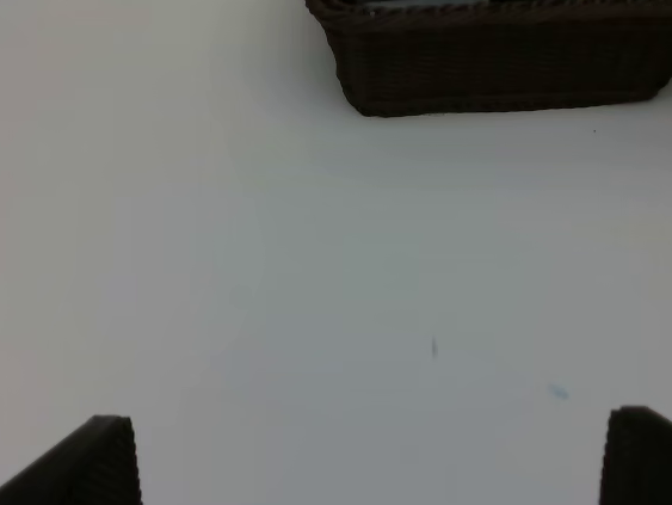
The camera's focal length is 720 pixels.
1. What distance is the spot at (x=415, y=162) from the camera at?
Estimated at 20.2 inches.
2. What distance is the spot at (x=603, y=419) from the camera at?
Estimated at 15.7 inches.
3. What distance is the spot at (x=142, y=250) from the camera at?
Estimated at 18.3 inches.
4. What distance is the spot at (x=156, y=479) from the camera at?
Estimated at 14.8 inches.
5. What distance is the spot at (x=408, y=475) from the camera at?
Estimated at 14.9 inches.
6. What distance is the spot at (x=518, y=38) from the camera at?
Estimated at 18.5 inches.
